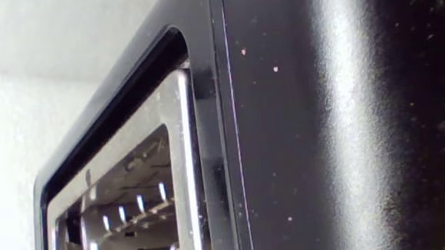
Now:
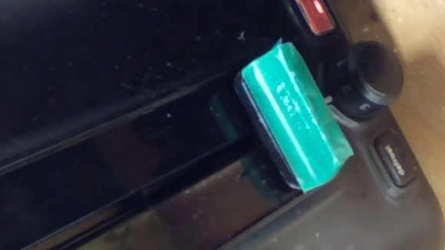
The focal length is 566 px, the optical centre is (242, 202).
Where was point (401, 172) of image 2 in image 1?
out of view
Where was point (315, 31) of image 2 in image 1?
out of view
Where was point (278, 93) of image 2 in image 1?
out of view
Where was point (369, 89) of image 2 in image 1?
out of view
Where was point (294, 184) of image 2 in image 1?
out of view
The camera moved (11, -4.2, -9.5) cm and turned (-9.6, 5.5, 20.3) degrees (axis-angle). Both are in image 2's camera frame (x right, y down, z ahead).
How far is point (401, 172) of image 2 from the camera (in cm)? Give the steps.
Match in image 1: out of view, so can't triangulate
Estimated depth ~ 28.8 cm
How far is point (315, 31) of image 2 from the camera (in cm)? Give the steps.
Match in image 1: out of view, so can't triangulate
Estimated depth ~ 28.1 cm
